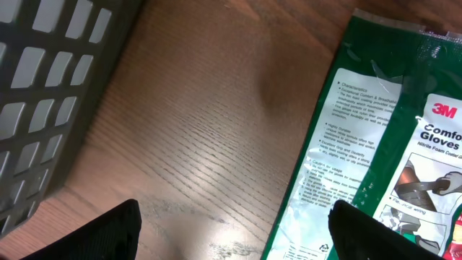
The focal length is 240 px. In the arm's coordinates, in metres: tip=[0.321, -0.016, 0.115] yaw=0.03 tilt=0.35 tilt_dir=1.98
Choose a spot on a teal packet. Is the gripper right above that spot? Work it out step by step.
Teal packet: pixel (379, 162)
Where the gripper would land: (249, 148)
Gap right in the image ≈ 0.106 m
Gap up in the image ≈ -0.002 m
Image right, in the arm's axes = (cos(yaw), sin(yaw)) = (cos(0.03), sin(0.03)) = (1.000, 0.030)
Image up, in the arm's axes = (-sin(yaw), cos(yaw)) = (-0.030, 1.000)
Move = gap right * image right + gap up * image up = 0.106 * (1.000, 0.030) + (-0.002) * (-0.030, 1.000) = (0.106, 0.001) m
Goal = tip + move = (0.321, -0.016) + (0.106, 0.001) = (0.427, -0.015) m
Distance to move = sqrt(0.106^2 + 0.001^2) = 0.106 m
Lined up (within 0.02 m)? 0.106 >= 0.02, so no
